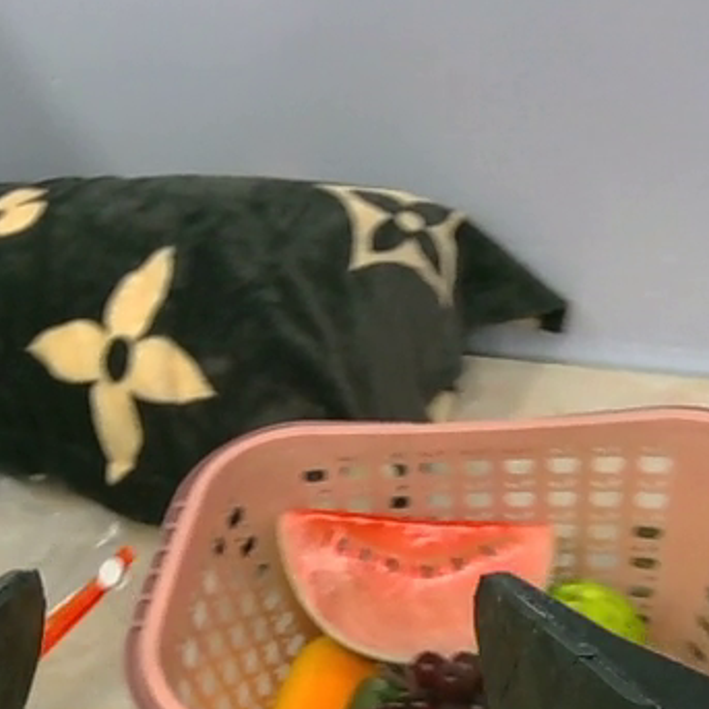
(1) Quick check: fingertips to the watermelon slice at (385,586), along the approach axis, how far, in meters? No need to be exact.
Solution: 0.16 meters along the approach axis.
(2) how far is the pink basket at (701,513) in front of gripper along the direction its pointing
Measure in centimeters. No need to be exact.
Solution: 16 centimeters along the approach axis.
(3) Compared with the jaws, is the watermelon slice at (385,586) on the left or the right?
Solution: Looks like right.
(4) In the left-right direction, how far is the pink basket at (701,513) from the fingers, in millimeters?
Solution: Roughly 216 millimeters right for the pink basket at (701,513).
